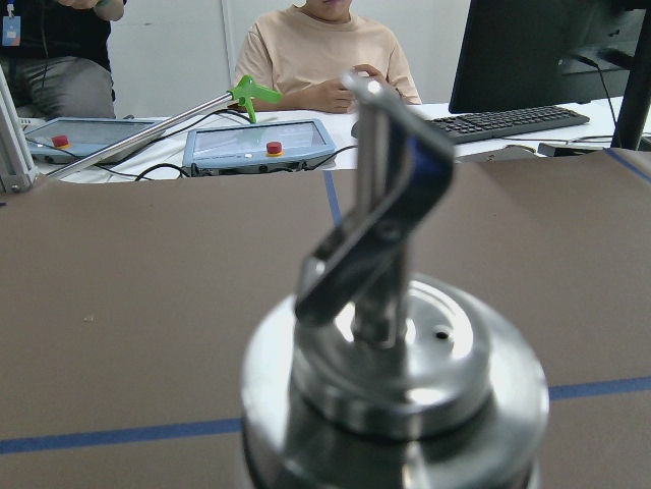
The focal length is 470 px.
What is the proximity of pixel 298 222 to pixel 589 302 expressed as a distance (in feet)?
0.939

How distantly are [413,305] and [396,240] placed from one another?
48 mm

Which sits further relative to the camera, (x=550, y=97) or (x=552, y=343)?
(x=550, y=97)

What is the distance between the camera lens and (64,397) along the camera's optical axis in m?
0.308

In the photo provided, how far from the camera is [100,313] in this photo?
383 millimetres

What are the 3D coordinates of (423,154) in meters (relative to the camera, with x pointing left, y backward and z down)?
(-0.023, -0.113, -0.021)

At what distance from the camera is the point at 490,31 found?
669 mm

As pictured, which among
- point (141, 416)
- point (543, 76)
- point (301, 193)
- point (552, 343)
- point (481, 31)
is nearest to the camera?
point (141, 416)

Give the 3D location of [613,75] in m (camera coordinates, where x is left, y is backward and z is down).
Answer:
(-0.486, -0.794, -0.283)

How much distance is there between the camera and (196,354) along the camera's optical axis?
0.342 meters

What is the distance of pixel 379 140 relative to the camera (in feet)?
0.384

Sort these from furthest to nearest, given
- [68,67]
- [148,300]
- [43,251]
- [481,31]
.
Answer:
[68,67] → [481,31] → [43,251] → [148,300]

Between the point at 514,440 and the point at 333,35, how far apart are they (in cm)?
144.7

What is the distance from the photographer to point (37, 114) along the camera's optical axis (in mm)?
1375

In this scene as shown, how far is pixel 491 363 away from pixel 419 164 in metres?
0.079

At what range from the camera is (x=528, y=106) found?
30.22 inches

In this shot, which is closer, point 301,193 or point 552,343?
point 552,343

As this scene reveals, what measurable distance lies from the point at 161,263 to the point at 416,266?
0.790 feet

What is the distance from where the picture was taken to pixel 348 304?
0.139 metres

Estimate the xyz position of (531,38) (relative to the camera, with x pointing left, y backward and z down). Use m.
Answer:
(-0.303, -0.696, -0.303)

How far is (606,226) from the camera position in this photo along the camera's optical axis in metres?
0.493

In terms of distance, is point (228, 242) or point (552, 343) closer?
point (552, 343)

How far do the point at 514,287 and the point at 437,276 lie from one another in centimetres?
6.4
